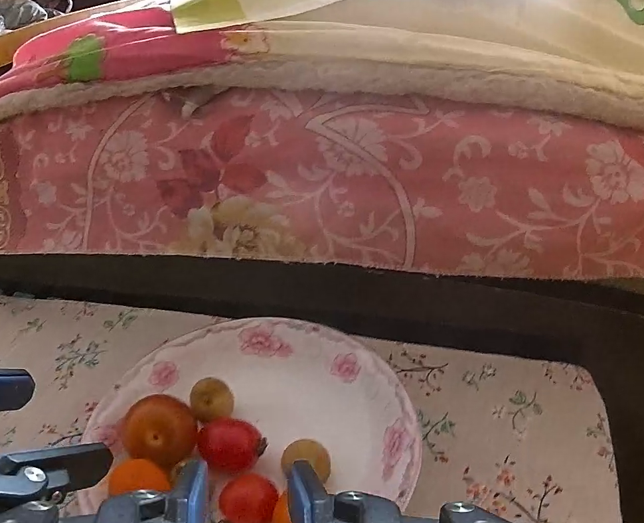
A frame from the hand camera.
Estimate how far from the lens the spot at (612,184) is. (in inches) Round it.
Seen from the camera, the spot at (612,184) lies at a depth of 10 inches.
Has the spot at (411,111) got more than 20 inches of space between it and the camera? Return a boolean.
False
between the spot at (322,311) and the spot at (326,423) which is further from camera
Depth comparison of the spot at (322,311) and the spot at (326,423): the farther is the spot at (322,311).
